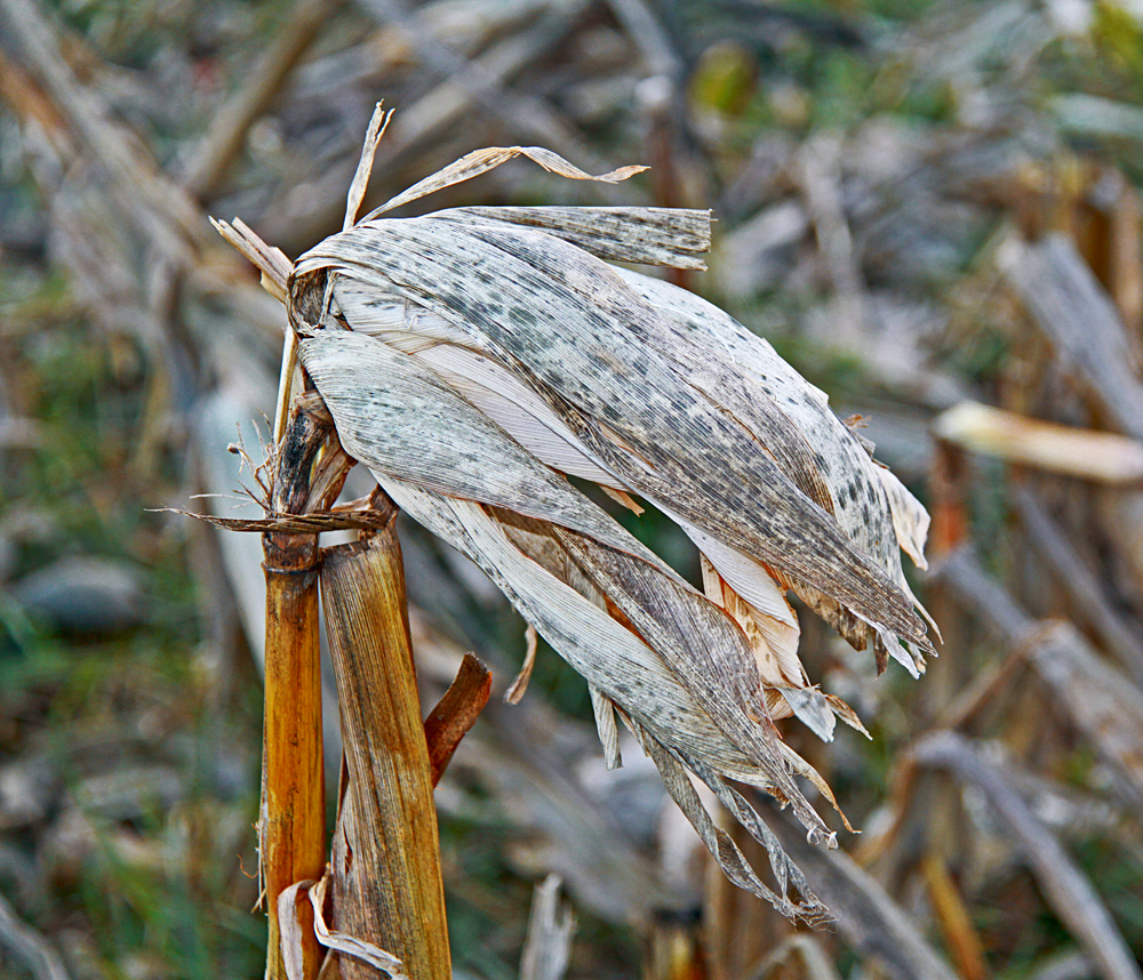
Guess how far the brown stalk fiber near <456, 713> is from the lens. Give it in m.
0.471

what's the real distance the brown stalk fiber near <456, 713> to the dried plant debris near <618, 416>
Give it in m.
0.122

Range to the dried plant debris near <618, 416>? Give it in m.
0.416

Give me the range from the camera to the spot at pixel <700, 460>. Give it in m.
0.416

Tell me the distance from the viewpoint to the spot at pixel <549, 572>. Give it in m.
0.440

Please tell me the depth of the spot at pixel <652, 322> as seen from the camera. Give it in m.
0.425

what is distance between the spot at pixel <700, 460> and the spot at pixel <549, 572>
Give it in m.
0.061

